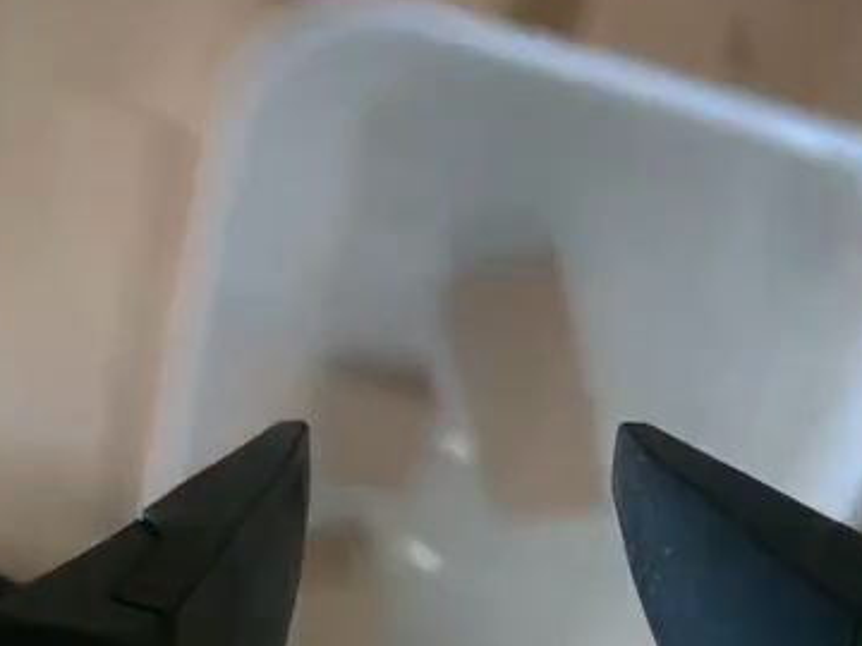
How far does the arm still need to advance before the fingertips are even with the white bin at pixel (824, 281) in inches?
3.8
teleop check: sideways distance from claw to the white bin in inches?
right: 3.9
